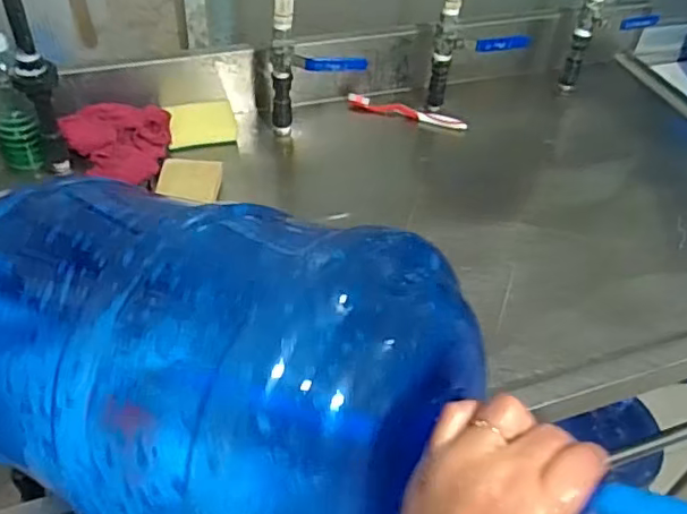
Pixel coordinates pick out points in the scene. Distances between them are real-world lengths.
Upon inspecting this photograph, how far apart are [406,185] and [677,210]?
53.0 cm

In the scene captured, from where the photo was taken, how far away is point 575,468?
1.046 ft

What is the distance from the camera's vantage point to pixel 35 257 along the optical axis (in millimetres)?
450

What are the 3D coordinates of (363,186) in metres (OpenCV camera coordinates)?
(0.035, -0.124, 1.142)

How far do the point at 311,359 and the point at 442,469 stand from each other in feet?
0.28

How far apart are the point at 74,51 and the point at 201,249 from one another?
2.293ft

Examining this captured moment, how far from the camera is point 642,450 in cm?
119.9

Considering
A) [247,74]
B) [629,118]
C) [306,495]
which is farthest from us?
[629,118]

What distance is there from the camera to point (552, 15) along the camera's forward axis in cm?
110.0

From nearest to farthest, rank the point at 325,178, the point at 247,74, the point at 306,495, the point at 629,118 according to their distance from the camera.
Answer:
the point at 306,495
the point at 247,74
the point at 325,178
the point at 629,118

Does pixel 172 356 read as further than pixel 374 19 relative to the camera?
No

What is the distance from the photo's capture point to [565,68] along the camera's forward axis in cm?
109.4

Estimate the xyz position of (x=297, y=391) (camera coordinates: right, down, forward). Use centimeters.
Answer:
(-2.3, 6.7, 32.4)

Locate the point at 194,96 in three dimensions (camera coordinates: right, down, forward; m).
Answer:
(-0.228, -0.245, 1.001)

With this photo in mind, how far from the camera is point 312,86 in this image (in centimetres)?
103.1

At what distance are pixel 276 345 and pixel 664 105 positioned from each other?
110.4 centimetres

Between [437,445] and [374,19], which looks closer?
[437,445]

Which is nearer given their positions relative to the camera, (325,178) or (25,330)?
(25,330)

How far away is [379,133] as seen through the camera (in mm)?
1104

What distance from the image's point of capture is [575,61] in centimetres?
107.2

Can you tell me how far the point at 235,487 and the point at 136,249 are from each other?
16.5cm

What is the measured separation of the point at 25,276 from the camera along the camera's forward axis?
44.3 cm

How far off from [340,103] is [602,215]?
672mm
